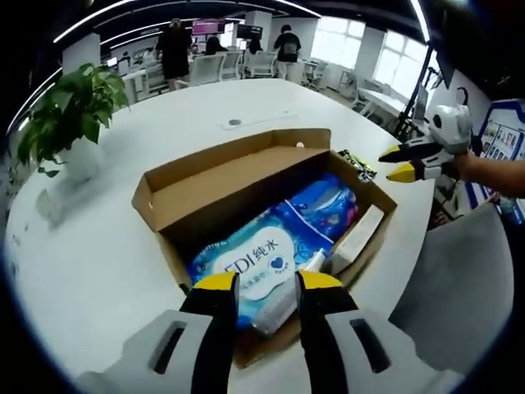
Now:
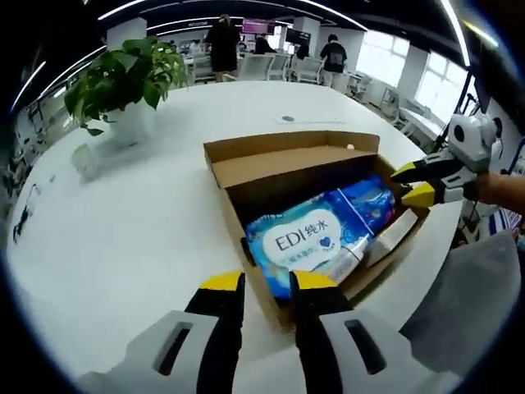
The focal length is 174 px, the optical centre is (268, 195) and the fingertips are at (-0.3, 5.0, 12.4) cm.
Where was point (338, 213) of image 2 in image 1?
[289, 227]
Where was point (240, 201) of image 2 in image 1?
[182, 236]
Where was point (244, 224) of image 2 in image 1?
[187, 261]
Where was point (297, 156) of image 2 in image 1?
[242, 167]
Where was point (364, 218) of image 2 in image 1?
[319, 228]
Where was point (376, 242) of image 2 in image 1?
[335, 254]
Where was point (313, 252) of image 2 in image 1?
[265, 276]
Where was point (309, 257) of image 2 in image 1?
[261, 282]
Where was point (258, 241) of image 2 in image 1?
[208, 273]
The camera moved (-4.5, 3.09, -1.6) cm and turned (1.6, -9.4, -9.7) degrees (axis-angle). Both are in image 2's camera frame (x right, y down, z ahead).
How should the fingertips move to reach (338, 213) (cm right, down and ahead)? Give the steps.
Match in image 1: (289, 227)
Lens distortion: too large to triangulate
Depth ~ 23.8 cm
Right of the camera ~ 10.2 cm
Down from the camera ~ 2.5 cm
Offset = (right, down, depth) - fingertips = (10.2, 2.5, 23.8) - (-0.3, 5.0, 12.4) = (10.5, -2.5, 11.4) cm
Is that point where the fingertips would close? no
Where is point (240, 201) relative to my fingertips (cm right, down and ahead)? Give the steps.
Match in image 1: (182, 236)
Lens distortion: too large to triangulate
Depth ~ 20.3 cm
Right of the camera = (x - centre x) * depth / focal length = (240 - 268) * 20.3 / 174 = -3.3 cm
Down from the camera = (y - centre y) * depth / focal length = (201 - 195) * 20.3 / 174 = 0.7 cm
Offset = (right, down, depth) - fingertips = (-3.3, 0.7, 20.3) - (-0.3, 5.0, 12.4) = (-3.0, -4.3, 7.9) cm
Is that point where the fingertips would close? no
